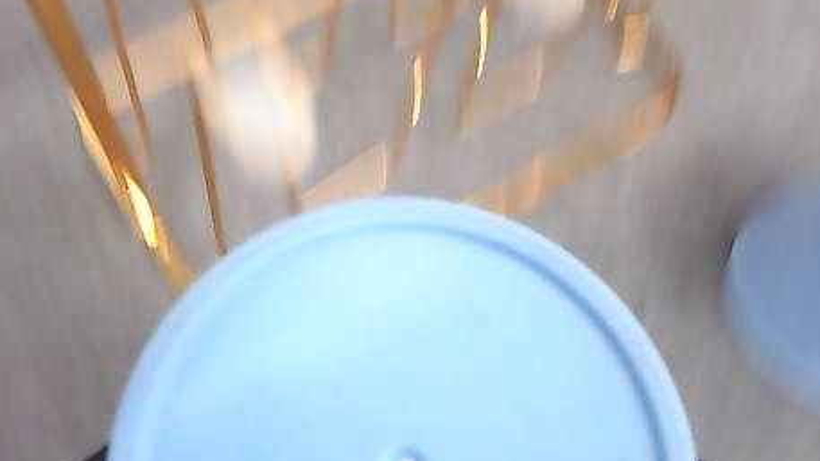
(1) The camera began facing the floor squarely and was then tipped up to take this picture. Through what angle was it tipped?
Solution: 23 degrees.
